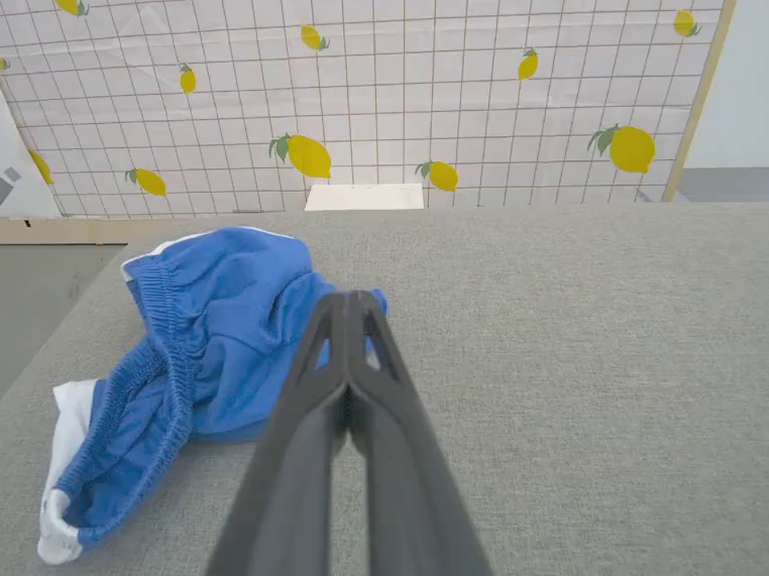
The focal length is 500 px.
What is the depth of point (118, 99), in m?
0.92
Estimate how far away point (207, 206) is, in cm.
103.8
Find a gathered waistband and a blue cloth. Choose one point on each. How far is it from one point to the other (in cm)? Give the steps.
Gathered waistband: pixel (159, 371), depth ≈ 24.9 cm
Blue cloth: pixel (219, 331), depth ≈ 24.4 cm
Gap in the image plane ≈ 3.8 cm
Depth gap = 24.9 − 24.4 = 0.5 cm
Distance = √(gap in the image plane² + depth gap²) = √(3.8² + 0.5²) = 3.8 cm
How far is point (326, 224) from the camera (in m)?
0.45
